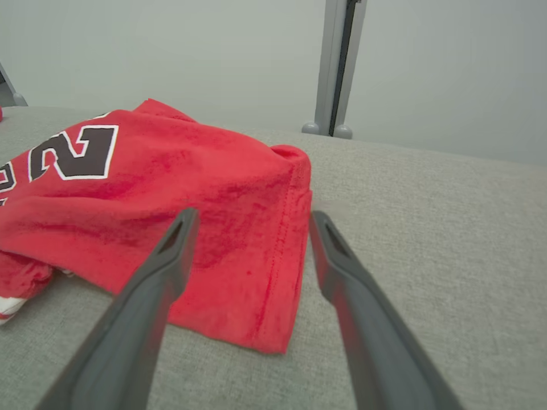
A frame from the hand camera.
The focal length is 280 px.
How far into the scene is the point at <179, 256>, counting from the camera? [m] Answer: 0.081 meters
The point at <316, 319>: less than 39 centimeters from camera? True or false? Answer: true
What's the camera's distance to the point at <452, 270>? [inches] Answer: 7.3 inches
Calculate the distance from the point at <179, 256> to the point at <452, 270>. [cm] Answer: 17.8 centimeters
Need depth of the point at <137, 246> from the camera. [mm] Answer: 157 millimeters
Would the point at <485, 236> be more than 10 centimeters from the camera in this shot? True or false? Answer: true
